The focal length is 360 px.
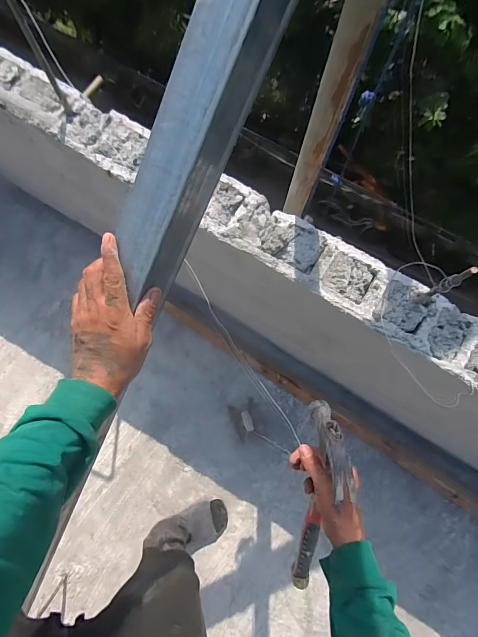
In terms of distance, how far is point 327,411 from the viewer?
492 millimetres

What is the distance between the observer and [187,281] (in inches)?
46.66

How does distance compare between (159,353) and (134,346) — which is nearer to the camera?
(134,346)

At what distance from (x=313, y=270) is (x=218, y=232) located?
196 millimetres

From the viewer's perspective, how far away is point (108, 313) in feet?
1.191

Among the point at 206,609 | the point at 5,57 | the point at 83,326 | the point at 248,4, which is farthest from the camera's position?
the point at 206,609

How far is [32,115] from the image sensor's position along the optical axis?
2.412 ft

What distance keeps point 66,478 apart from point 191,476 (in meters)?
0.923

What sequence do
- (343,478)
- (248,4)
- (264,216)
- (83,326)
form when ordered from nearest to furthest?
(248,4) < (83,326) < (343,478) < (264,216)

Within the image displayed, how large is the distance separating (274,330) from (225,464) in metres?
0.460

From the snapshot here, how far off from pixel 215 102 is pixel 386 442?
115.1 cm

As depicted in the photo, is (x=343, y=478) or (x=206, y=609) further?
(x=206, y=609)

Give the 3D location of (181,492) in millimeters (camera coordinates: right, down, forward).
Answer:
(-183, 554, 1151)

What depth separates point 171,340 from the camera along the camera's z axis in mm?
1210

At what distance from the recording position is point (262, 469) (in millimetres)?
1131

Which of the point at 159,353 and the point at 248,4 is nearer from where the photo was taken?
the point at 248,4

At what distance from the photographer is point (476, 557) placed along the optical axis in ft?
3.559

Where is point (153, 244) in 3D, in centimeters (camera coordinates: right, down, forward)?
(-8.3, -7.1, 35.0)

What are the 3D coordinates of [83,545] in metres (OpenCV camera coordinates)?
(-0.468, 0.683, 1.088)

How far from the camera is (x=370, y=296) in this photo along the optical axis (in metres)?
0.672

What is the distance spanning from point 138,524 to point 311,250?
974 mm

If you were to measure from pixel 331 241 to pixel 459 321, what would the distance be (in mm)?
273

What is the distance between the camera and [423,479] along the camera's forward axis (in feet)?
3.748
